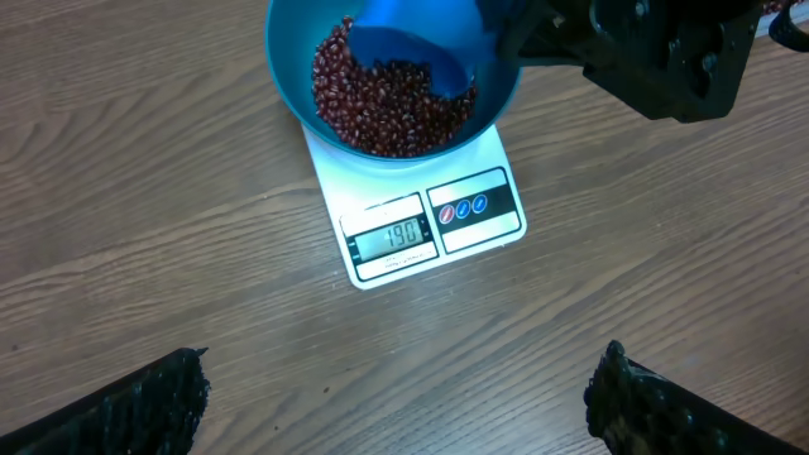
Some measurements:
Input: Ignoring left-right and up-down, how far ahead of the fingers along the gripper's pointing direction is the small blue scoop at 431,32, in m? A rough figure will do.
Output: 0.19 meters
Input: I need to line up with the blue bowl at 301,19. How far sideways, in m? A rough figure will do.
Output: 0.07 meters to the left
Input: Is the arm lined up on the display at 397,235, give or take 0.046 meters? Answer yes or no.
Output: no
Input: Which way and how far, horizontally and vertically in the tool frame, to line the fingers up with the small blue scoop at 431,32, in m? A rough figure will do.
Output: 0.02 meters to the right, 0.07 meters up
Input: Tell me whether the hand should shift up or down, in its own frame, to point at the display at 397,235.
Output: down
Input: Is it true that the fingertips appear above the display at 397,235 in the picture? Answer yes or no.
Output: no
